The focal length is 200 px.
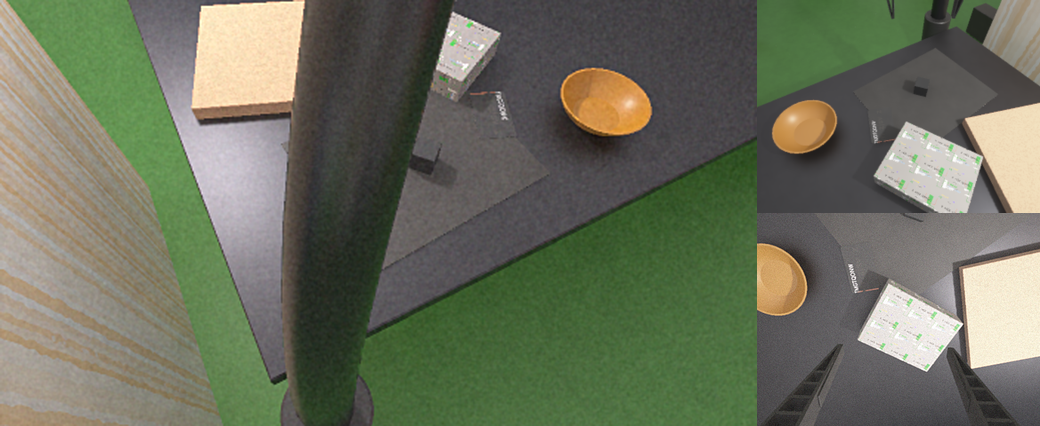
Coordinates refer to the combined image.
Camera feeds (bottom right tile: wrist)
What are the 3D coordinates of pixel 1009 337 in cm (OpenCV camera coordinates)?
(22.5, 3.5, 40.5)

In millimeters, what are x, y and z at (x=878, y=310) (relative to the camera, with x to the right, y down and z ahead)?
(-35, -17, 349)

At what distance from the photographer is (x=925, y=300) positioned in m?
0.37

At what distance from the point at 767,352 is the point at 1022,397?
0.62m

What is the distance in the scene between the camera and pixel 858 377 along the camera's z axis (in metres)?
0.47

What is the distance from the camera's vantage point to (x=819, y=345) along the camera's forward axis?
425mm

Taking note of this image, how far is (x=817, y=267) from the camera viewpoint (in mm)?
357

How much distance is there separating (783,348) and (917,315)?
302 millimetres

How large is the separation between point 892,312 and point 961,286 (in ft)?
0.46

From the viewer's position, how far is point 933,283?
37.4 centimetres

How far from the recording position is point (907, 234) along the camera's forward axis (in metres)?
0.34

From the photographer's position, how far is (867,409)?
19.95 inches

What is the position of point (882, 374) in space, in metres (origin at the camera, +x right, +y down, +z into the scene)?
(-0.036, 0.129, 0.463)

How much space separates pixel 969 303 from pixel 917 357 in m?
0.14

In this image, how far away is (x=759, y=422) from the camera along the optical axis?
51.6 centimetres

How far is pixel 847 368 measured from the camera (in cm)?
45.3
